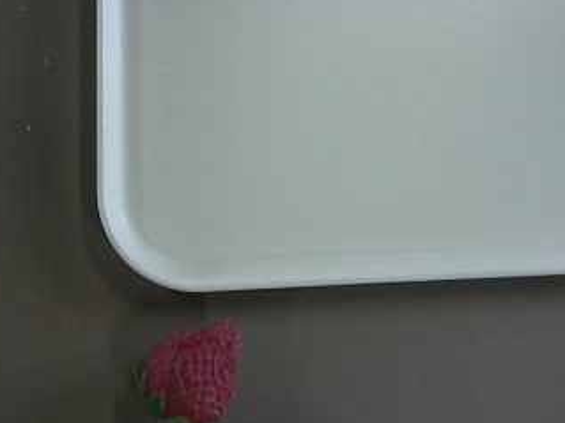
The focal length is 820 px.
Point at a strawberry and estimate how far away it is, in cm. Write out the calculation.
Pixel: (188, 372)
Opposite edges: (148, 402), (240, 356)
Size in the image = √((240 − 148)² + (402 − 356)²) = 103 px
Real size ≈ 3.5 cm
Depth = focal length × real size ÷ size in the image = 820 × 3.5 ÷ 103 = 27.9 cm
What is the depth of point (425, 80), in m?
0.326
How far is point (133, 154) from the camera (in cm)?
29.8
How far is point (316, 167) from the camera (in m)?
0.311
